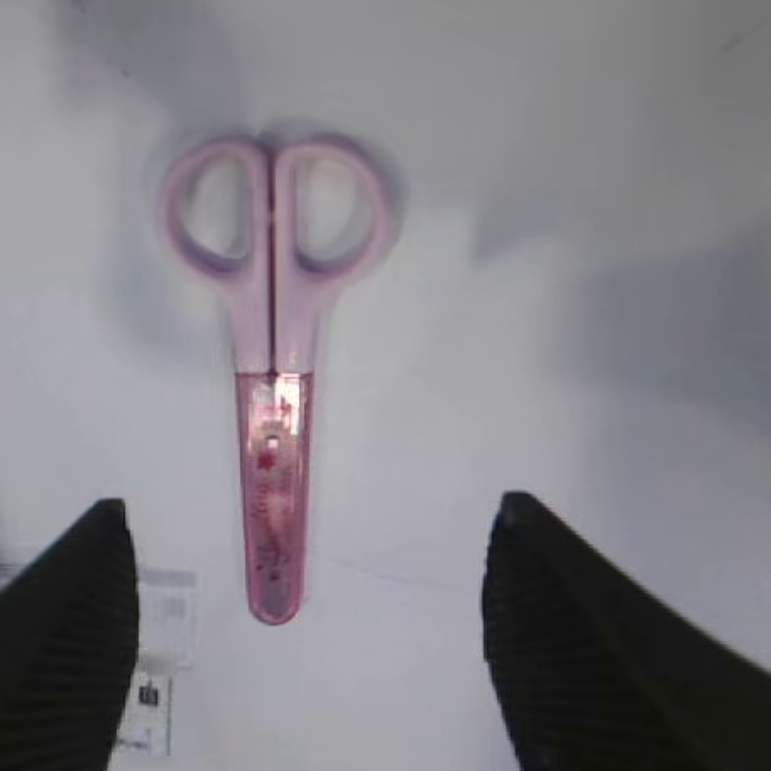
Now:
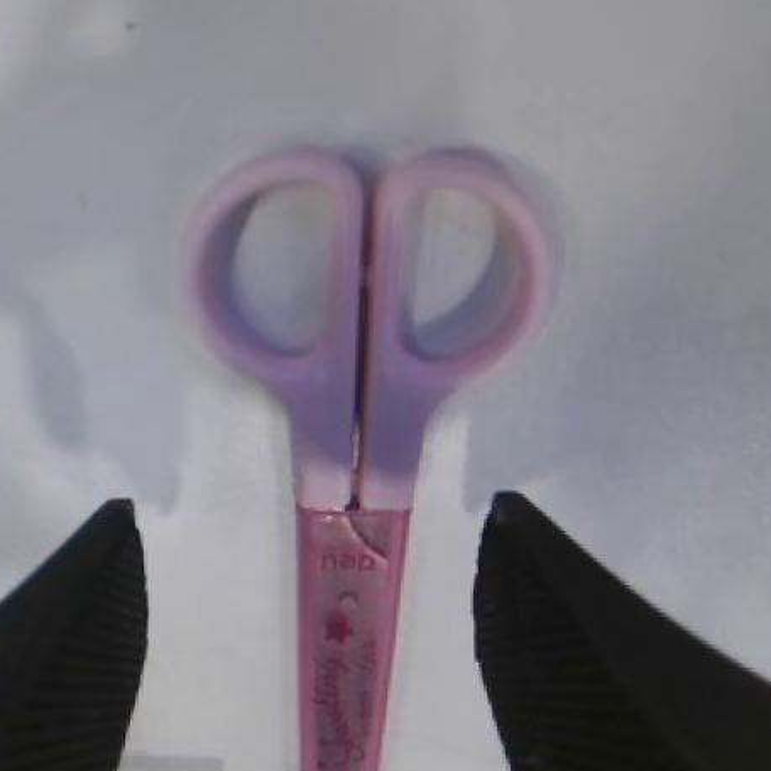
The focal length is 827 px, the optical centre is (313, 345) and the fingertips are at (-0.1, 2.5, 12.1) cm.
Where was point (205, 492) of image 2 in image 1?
[169, 362]
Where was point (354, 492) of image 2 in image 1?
[272, 362]
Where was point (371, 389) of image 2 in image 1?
[279, 292]
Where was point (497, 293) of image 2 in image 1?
[358, 226]
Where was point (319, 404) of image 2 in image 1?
[246, 304]
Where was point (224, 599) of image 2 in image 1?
[190, 445]
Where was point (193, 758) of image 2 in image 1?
[177, 572]
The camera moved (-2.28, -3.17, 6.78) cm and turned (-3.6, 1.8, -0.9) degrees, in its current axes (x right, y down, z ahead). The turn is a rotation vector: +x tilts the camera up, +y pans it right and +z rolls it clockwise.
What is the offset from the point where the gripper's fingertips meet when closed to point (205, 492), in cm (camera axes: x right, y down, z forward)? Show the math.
In image 1: (169, 362)
Lens distortion: small
With the camera's turn undone = (169, 362) rotated by (3.6, -1.8, 0.9) degrees = (142, 307)
Disparity in y = 307 - 492 = -185 px
Pixels from centre = 307 - 345 = -38 px
Depth = (focal length * move down - pixels from centre * move ahead) / disparity = (827 * (-3.17) - (-38) * 6.78) / (-185) = (-2621.59 - (-257.64)) / (-185) = -2363.95 / (-185) = 12.8 cm
Right of the camera = (x - centre x) * depth / focal length = (205 - 313) * 12.8 / 827 = -1.7 cm
Down from the camera = (y - centre y) * depth / focal length = (492 - 345) * 12.8 / 827 = 2.3 cm
Offset = (right, down, depth) - fingertips = (-1.7, 2.3, 12.8) - (-0.1, 2.5, 12.1) = (-1.6, -0.2, 0.7) cm
Between the fingers? maybe
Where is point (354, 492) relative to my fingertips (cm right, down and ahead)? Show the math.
In image 1: (272, 362)
Lens distortion: small
With the camera's turn undone = (272, 362) rotated by (3.6, -1.8, 0.9) degrees = (246, 309)
Disparity in y = 309 - 492 = -183 px
Pixels from centre = 309 - 345 = -36 px
Depth = (focal length * move down - pixels from centre * move ahead) / disparity = (827 * (-3.17) - (-36) * 6.78) / (-183) = (-2621.59 - (-244.08)) / (-183) = -2377.51 / (-183) = 13.0 cm
Right of the camera = (x - centre x) * depth / focal length = (354 - 313) * 13.0 / 827 = 0.6 cm
Down from the camera = (y - centre y) * depth / focal length = (492 - 345) * 13.0 / 827 = 2.3 cm
Offset = (right, down, depth) - fingertips = (0.6, 2.3, 13.0) - (-0.1, 2.5, 12.1) = (0.7, -0.2, 0.9) cm
Between the fingers? maybe
